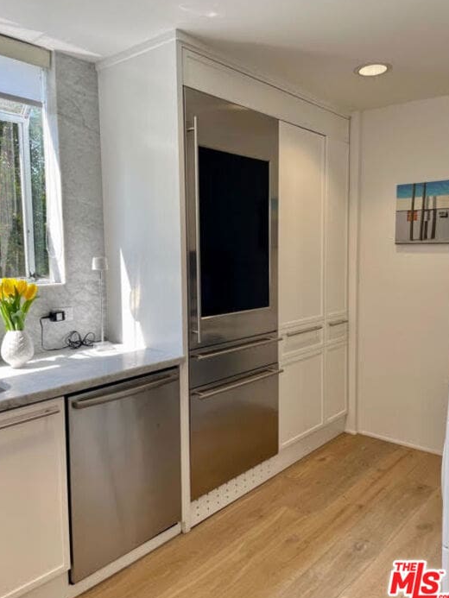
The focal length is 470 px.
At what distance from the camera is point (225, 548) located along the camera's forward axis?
2.27 meters

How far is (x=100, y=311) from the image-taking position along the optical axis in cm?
269

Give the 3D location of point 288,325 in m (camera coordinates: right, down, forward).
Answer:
(0.41, 0.17, 3.00)

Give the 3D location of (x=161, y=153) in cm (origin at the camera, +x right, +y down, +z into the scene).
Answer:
(-31, -72, 231)

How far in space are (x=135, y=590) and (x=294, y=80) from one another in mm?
2812

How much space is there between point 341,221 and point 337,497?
189 centimetres

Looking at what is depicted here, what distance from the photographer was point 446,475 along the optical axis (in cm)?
171

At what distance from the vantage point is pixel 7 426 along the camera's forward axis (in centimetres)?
170

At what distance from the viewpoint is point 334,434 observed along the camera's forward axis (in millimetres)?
3615

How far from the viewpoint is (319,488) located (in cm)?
284

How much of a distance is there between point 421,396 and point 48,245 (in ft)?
8.79

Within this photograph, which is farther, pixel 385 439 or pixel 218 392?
pixel 385 439

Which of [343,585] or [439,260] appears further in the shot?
[439,260]

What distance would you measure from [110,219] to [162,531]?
1.67 meters

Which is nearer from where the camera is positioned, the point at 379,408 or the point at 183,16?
the point at 183,16

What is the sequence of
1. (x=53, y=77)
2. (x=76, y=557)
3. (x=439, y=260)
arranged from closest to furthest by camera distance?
1. (x=76, y=557)
2. (x=53, y=77)
3. (x=439, y=260)

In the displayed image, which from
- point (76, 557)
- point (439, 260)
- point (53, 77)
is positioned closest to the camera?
point (76, 557)

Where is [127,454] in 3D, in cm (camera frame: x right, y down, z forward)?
(-44, 70, 210)

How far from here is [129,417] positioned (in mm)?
2102

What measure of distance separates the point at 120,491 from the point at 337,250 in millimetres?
2228

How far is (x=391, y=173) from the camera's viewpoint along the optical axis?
335cm

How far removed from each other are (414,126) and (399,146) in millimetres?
154

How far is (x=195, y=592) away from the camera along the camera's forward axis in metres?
1.99
